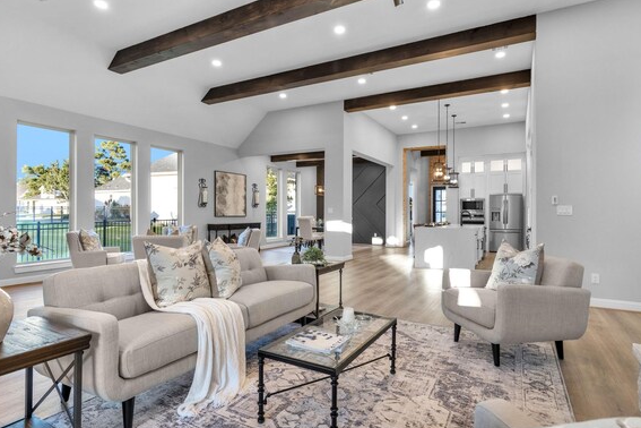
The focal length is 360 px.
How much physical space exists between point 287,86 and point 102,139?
12.8 feet

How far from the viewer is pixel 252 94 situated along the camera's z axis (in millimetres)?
7247

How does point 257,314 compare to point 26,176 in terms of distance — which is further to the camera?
point 26,176

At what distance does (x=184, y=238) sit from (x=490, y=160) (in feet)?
26.4

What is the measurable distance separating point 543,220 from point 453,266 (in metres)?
2.66

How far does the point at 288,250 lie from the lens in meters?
10.9

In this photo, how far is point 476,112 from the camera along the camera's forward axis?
340 inches

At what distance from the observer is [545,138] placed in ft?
14.6

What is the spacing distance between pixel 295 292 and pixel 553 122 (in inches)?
152

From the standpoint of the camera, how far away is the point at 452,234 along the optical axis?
7.03 meters

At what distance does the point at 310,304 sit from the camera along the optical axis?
11.1 feet

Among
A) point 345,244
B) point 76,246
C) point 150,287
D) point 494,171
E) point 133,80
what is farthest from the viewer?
point 494,171

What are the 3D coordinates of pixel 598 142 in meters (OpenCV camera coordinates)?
(3.33, -0.86, 4.16)

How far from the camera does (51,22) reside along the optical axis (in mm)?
5065

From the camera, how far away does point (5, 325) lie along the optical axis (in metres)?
1.56

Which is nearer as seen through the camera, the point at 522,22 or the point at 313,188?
the point at 522,22

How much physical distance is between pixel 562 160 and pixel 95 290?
505 cm

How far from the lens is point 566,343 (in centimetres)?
307

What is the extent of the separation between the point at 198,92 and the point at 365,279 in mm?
5296

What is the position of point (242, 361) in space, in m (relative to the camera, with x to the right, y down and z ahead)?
(-0.53, 1.01, 2.43)

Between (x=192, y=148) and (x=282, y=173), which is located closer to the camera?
(x=192, y=148)

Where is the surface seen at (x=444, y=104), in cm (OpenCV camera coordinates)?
(284, -248, 806)

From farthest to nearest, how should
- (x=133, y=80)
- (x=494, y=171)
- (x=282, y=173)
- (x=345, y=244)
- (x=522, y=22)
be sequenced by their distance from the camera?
1. (x=282, y=173)
2. (x=494, y=171)
3. (x=345, y=244)
4. (x=133, y=80)
5. (x=522, y=22)
